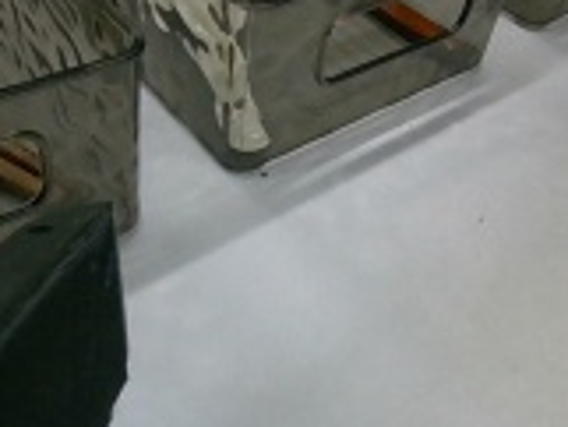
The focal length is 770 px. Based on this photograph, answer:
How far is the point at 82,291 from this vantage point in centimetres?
8.7

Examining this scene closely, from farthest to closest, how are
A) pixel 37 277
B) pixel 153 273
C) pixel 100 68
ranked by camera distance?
pixel 153 273 → pixel 100 68 → pixel 37 277

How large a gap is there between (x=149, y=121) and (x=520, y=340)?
166 millimetres

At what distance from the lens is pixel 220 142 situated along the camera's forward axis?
290mm

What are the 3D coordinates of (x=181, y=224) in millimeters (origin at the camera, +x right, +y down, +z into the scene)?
(-36, 4, 277)

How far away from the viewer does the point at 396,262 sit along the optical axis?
276mm

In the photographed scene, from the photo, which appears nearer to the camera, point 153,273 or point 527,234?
point 153,273

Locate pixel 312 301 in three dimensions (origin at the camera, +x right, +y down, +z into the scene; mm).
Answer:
(10, 30, 261)

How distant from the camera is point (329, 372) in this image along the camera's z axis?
24.3 centimetres

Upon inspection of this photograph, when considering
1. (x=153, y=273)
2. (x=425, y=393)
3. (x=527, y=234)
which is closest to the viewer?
(x=425, y=393)

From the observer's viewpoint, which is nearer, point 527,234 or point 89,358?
point 89,358

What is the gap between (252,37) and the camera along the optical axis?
248 mm

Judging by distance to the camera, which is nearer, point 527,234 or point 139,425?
point 139,425

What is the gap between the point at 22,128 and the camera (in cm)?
21.0

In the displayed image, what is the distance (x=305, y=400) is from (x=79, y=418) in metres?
0.156

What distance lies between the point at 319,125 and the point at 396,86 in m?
0.042

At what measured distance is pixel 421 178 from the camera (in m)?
0.306

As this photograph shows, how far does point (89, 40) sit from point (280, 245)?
0.094 m

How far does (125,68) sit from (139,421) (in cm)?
10.1

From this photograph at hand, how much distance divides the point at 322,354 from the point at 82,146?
0.098 metres

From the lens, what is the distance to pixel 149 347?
0.795 feet

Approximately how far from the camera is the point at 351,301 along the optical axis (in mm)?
262

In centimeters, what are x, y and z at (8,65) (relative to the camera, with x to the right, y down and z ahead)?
(-11.2, -6.1, 32.2)
